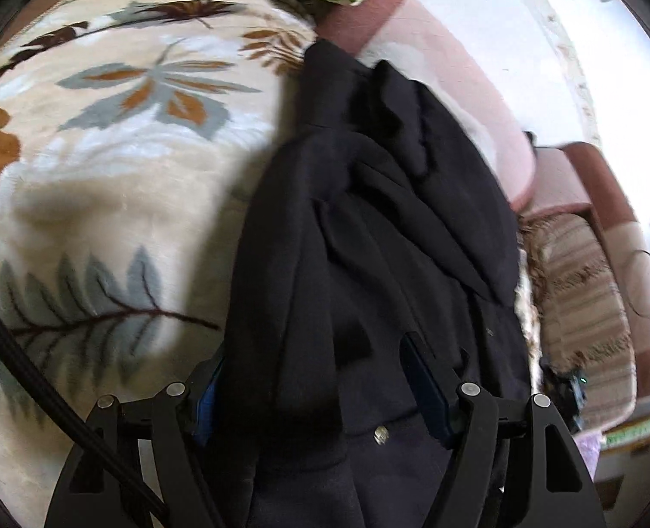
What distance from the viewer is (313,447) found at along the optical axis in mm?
74

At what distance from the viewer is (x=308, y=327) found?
0.315ft

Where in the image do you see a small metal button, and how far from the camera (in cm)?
[382,434], 11.5 cm

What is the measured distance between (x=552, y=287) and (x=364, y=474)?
0.881 m

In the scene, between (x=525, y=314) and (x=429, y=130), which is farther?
(x=525, y=314)

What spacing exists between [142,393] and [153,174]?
10.2 centimetres

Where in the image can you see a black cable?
(47, 392)

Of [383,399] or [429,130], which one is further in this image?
[429,130]

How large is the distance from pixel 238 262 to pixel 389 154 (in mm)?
130

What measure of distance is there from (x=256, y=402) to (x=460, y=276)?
0.244 m

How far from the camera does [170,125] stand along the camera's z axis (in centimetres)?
12.5

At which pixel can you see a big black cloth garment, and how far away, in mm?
[370, 246], 154 mm

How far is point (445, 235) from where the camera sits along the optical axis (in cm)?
21.3

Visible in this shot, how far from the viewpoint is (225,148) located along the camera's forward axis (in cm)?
14.6

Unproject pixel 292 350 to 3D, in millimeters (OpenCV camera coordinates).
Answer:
(-11, 30, 89)

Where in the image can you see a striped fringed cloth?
[585, 289]

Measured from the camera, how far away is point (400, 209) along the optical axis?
0.590 feet

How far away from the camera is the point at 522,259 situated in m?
0.653

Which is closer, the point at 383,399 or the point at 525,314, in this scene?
the point at 383,399

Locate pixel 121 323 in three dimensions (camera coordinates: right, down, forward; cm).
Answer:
(-8.6, 2.5, 8.5)

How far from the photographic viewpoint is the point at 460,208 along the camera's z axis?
8.08 inches
